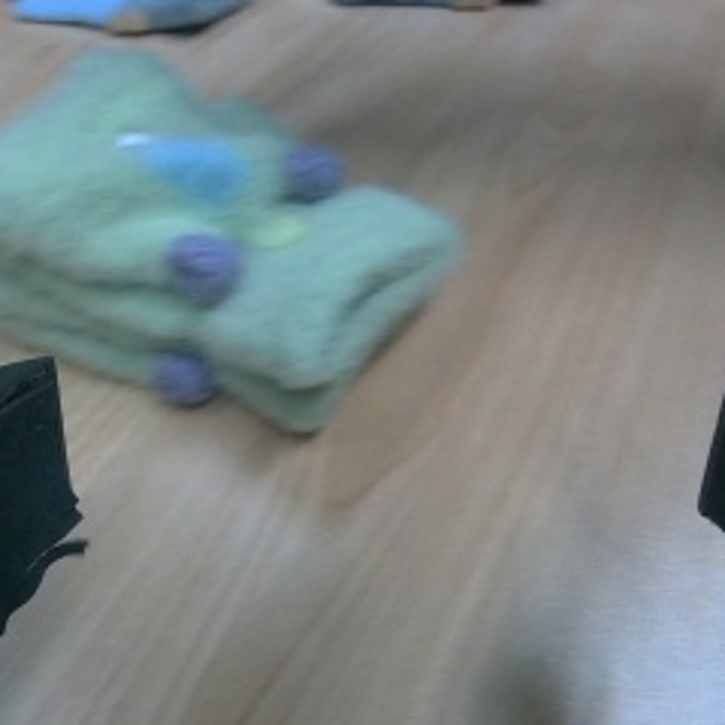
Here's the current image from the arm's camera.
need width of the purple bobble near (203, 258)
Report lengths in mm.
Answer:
15 millimeters
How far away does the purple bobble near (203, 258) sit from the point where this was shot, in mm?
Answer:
139 millimeters
